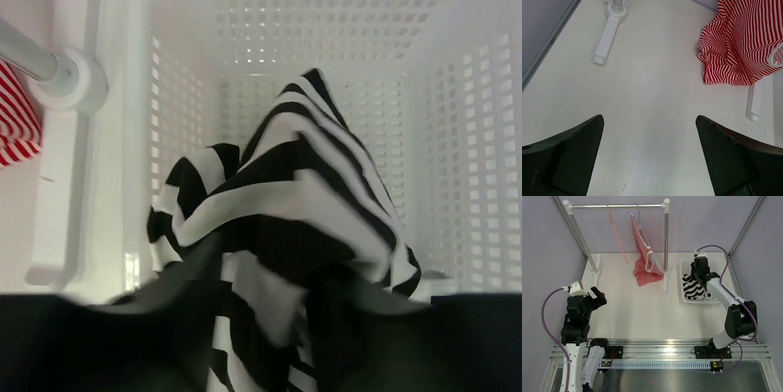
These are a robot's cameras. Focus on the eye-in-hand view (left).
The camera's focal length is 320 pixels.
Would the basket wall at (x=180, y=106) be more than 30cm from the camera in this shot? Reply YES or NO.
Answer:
NO
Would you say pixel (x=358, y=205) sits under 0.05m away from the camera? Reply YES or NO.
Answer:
NO
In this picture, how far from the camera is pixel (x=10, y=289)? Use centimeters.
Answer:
28.9
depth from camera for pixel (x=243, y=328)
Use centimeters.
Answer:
12.9
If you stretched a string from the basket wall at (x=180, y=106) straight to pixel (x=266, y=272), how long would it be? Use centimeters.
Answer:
16.3
